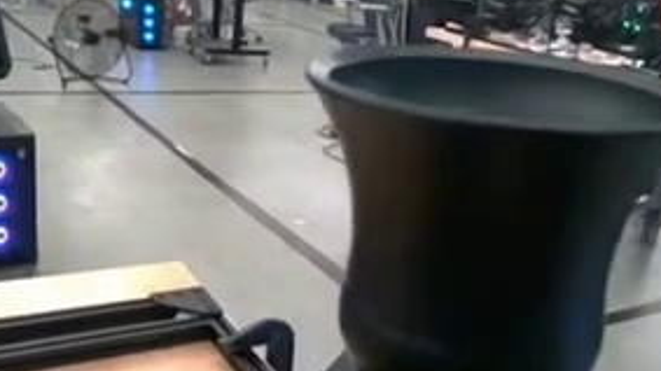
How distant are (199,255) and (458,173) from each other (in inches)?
115.44

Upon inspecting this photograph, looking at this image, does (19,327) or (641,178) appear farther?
(19,327)

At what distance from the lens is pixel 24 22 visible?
585.1 centimetres

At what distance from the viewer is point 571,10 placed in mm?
3637

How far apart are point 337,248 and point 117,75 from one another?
296.5cm

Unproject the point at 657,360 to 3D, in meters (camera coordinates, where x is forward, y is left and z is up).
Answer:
(2.546, -1.128, -0.604)

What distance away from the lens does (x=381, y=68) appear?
3.31 inches

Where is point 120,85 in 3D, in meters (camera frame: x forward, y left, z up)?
(5.226, 1.415, 0.672)

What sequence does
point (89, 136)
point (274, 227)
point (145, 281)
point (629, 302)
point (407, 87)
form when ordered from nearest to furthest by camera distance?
point (407, 87), point (145, 281), point (629, 302), point (274, 227), point (89, 136)

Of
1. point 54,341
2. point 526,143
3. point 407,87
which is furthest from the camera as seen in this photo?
point 54,341

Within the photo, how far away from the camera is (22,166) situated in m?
2.578

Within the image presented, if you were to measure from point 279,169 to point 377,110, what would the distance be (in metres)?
3.963

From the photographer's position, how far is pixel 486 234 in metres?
0.066

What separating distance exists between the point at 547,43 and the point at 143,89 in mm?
2807

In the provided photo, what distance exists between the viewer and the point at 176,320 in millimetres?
777

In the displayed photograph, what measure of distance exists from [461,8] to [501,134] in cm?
400.2

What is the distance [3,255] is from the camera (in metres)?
2.638

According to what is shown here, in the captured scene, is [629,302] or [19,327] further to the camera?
[629,302]

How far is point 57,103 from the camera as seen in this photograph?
4723 mm

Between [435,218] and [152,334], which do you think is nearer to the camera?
[435,218]

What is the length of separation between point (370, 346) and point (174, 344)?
28.32 inches

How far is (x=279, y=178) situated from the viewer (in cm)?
390.0

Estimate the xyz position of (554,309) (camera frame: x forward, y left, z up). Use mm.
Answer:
(70, -21, -12)
